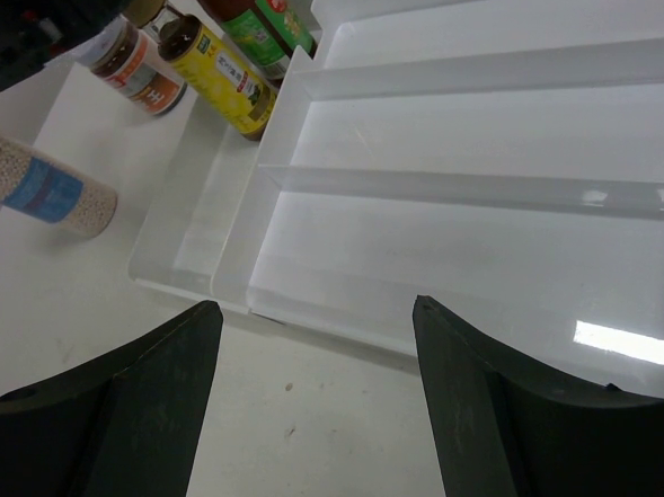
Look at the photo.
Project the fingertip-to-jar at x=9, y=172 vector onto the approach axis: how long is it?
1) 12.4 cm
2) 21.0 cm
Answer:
2)
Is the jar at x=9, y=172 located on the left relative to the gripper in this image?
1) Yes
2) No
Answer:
1)
